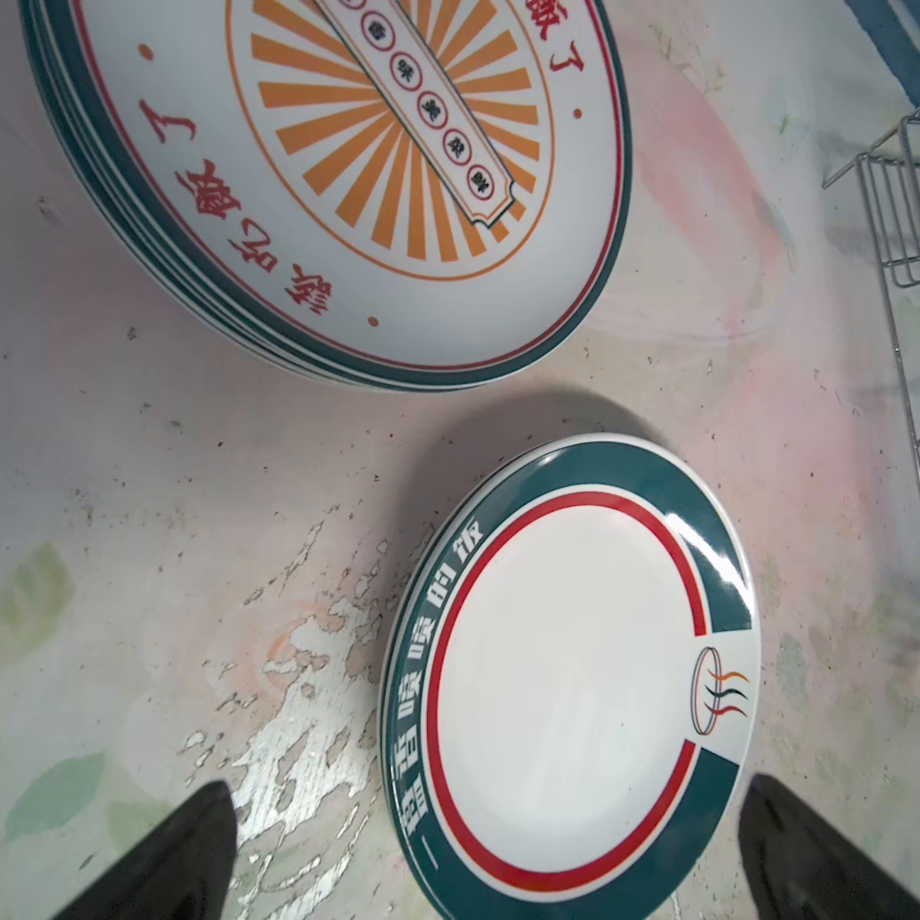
fingertip-to-plate seen at (573, 681) lateral offset: 4.4 centimeters to the right
the plate seen at (573, 681) depth: 24.4 centimeters
